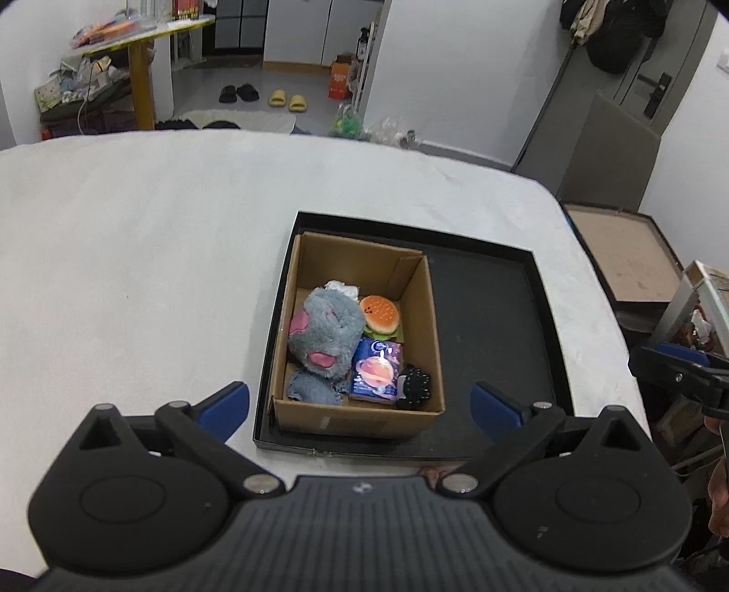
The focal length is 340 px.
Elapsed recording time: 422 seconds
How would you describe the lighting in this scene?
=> The scene is lit brightly enough for the tabletop and the objects on it to be seen clearly.
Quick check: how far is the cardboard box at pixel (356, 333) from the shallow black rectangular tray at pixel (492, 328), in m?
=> 0.236
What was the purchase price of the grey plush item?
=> The price of the grey plush item cannot be determined from the photograph.
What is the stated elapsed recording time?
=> The stated elapsed recording time is 422 seconds.
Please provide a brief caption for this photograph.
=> An open box of assorted items rests on a black tray atop a white table, with a robotic gripper in the foreground.
